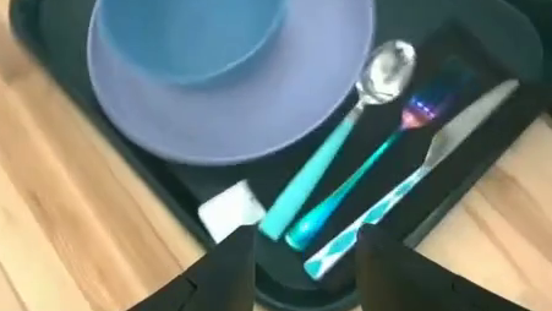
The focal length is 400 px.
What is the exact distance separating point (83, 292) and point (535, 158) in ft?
1.28

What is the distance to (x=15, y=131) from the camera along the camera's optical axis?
372mm

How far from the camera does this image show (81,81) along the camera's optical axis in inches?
14.75

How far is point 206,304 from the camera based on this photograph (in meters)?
0.06

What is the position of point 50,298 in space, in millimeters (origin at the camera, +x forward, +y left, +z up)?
(321, 186, -118)

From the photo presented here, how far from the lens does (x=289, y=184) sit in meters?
0.33

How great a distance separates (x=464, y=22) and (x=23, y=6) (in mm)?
422

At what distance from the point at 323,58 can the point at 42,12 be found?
294 mm

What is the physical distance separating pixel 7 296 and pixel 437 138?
0.38 m

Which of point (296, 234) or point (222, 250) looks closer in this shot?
point (222, 250)

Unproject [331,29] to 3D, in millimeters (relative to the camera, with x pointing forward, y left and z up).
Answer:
(359, -48, 110)

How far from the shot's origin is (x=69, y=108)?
14.81 inches

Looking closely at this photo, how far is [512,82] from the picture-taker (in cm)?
33.3

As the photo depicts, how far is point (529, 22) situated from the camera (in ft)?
1.16

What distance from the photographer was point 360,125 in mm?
342

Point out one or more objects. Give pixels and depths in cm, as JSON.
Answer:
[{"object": "white patterned knife", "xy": [410, 179], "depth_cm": 31.6}, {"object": "teal-handled spoon", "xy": [327, 149], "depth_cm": 32.7}, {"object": "blue fork", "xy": [356, 172], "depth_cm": 32.4}]

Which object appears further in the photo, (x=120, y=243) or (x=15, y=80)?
(x=15, y=80)
